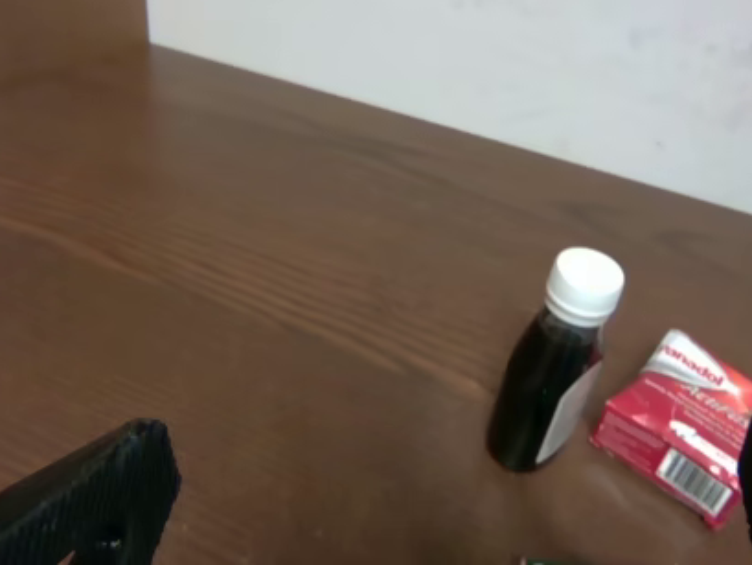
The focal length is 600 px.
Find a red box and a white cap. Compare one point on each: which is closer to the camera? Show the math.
Red box: pixel (673, 424), depth ~ 28.7 cm
White cap: pixel (583, 288), depth ~ 23.9 cm
Comparison: 23.9 < 28.7
Closer: white cap
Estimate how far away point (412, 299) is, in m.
0.391
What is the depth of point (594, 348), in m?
0.262
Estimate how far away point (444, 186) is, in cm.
52.4
